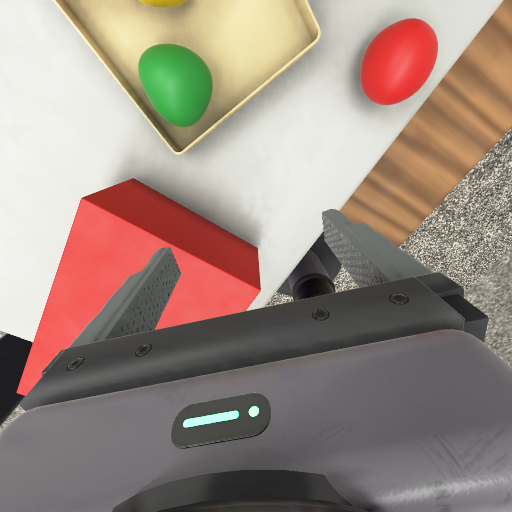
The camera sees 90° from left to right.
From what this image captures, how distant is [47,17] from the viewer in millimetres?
295

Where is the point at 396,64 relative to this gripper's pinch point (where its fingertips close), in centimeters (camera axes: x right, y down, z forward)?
(15.2, -19.0, 7.7)

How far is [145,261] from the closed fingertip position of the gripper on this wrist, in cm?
16.2

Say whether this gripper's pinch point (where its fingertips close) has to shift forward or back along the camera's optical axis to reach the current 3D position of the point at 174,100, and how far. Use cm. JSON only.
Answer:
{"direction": "forward", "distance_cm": 8.5}

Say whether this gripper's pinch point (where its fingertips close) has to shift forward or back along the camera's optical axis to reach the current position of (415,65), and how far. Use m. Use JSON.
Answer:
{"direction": "forward", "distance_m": 0.075}

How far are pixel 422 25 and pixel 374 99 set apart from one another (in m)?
0.070

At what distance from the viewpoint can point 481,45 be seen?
0.441m

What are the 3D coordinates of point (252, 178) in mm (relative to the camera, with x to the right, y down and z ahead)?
(-5, -117, 380)

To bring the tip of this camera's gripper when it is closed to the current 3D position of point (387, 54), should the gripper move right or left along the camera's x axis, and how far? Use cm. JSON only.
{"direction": "right", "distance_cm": 14.4}

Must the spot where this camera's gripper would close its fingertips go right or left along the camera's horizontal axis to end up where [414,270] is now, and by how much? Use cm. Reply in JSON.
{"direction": "right", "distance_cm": 6.4}

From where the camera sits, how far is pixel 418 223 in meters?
0.584

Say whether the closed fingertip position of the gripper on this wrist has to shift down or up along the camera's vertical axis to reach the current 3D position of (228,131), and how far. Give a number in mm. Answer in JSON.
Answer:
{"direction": "up", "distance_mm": 165}

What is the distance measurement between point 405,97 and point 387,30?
0.228 ft

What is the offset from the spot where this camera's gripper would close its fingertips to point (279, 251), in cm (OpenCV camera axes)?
(4.6, 0.1, 24.8)

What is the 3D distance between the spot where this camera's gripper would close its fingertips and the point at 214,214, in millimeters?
233

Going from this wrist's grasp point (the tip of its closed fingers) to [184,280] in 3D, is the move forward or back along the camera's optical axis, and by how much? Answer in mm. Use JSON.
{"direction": "forward", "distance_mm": 118}

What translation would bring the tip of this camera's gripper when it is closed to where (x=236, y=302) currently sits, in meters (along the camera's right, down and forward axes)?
(-0.019, 0.068, 0.134)

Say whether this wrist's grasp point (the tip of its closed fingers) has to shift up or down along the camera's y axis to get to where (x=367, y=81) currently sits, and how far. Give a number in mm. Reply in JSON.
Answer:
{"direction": "up", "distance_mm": 194}

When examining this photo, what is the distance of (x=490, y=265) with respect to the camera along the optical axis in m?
1.543

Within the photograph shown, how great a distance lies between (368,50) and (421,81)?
6.9 centimetres
